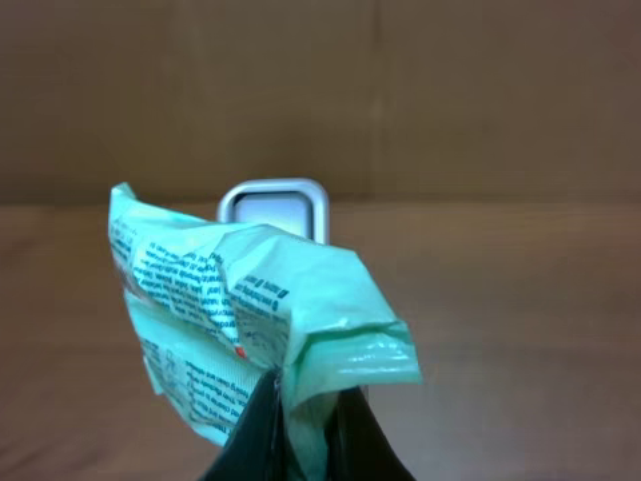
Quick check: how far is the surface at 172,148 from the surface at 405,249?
25.0 centimetres

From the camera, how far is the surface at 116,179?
46.4 centimetres

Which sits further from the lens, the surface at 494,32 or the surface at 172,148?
the surface at 172,148

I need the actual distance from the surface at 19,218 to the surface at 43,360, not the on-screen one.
19.0 centimetres

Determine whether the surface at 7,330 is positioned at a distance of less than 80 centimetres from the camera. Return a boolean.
true

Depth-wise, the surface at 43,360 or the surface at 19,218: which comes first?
the surface at 43,360

